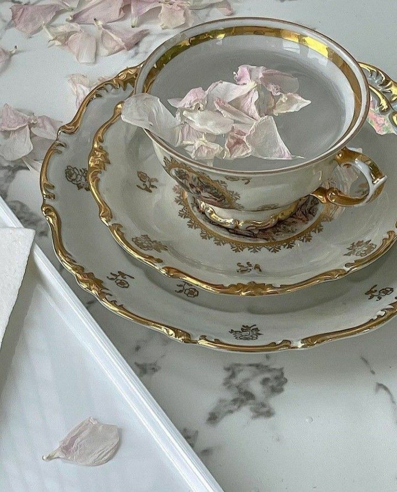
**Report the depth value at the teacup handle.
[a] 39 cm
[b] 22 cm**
a

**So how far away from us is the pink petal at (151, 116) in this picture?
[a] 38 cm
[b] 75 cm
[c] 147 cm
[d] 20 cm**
a

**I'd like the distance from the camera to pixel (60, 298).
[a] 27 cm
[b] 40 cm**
b

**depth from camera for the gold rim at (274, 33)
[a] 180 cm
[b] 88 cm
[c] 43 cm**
c

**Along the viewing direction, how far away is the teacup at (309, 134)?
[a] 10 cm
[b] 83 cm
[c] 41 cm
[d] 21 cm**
c

